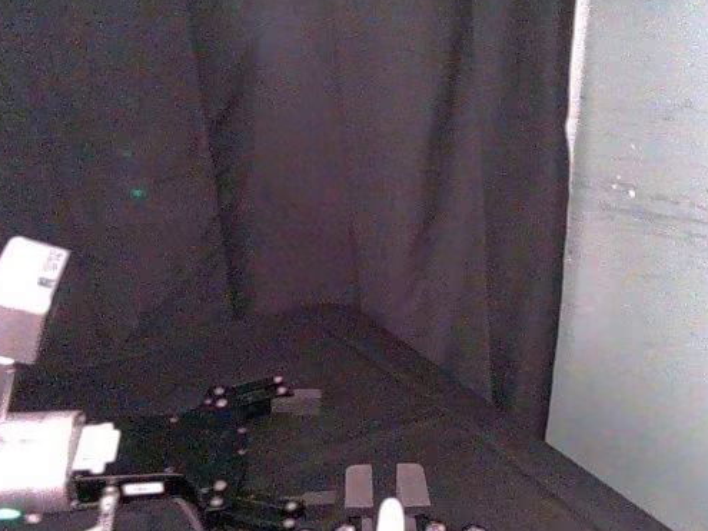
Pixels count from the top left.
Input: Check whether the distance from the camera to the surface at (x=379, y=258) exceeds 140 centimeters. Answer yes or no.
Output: no
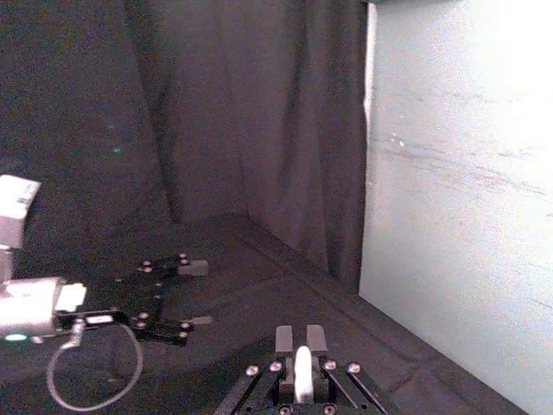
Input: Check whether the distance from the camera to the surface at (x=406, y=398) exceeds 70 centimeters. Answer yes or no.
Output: no
